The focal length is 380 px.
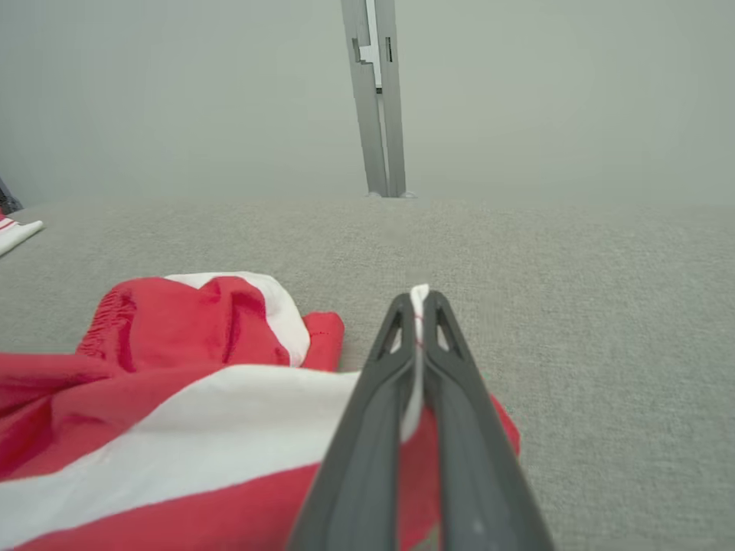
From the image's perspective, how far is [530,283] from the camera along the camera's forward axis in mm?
260

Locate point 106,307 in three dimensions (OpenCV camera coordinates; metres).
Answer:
(-0.148, 0.018, 0.227)

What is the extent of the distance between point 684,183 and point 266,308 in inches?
27.62

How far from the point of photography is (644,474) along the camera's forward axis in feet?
0.502

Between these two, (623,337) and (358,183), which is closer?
(623,337)

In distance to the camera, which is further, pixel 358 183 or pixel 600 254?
pixel 358 183

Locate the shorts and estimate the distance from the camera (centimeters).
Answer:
(145,398), 15.0 centimeters

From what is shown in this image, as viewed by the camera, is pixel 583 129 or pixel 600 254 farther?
pixel 583 129

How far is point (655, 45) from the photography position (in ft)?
1.577

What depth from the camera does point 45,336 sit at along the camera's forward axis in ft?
0.931

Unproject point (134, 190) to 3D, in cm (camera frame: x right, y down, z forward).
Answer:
(-52.5, -19.2, 89.9)

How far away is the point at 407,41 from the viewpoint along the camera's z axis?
57.6 cm

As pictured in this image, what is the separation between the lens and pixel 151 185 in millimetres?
878

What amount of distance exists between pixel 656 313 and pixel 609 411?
91 millimetres

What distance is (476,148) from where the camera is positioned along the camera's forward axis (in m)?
0.637

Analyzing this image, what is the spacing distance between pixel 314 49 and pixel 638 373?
0.648 meters

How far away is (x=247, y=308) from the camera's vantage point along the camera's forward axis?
8.59 inches

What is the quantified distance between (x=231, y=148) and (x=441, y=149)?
41.4 centimetres
